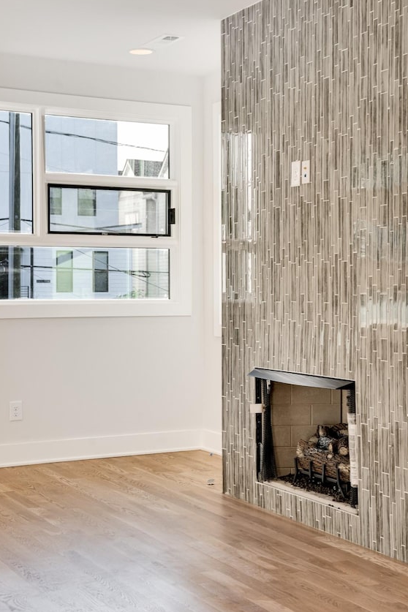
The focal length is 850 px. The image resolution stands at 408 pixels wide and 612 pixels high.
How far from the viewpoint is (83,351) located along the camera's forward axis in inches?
229

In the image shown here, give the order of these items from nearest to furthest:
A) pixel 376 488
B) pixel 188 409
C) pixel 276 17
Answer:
pixel 376 488, pixel 276 17, pixel 188 409

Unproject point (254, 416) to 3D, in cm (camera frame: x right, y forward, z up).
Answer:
(27, 456, -59)

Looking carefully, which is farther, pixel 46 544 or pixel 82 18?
pixel 82 18

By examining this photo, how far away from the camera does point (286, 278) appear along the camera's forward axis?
14.0 ft

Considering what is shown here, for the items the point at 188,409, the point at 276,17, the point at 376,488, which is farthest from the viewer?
the point at 188,409

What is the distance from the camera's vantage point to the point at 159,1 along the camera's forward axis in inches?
176

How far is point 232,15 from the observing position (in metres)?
4.71

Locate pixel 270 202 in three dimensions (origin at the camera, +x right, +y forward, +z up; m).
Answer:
(0.34, 4.40, 0.53)

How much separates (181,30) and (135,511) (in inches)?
108

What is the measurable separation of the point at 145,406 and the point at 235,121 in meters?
2.27

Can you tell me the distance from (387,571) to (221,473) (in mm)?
2017

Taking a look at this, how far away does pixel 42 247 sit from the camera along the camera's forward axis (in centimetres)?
573

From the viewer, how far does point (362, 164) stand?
3.76m

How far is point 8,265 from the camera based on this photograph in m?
5.62

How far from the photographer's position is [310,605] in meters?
3.08

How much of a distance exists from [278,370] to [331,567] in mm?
1137

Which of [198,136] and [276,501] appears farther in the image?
[198,136]

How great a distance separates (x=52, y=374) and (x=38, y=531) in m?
1.80

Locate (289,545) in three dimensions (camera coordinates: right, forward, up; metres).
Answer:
(0.38, 3.82, -1.07)

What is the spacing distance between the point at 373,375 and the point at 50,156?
3015mm

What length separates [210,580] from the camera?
3360 mm

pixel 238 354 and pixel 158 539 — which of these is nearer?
pixel 158 539
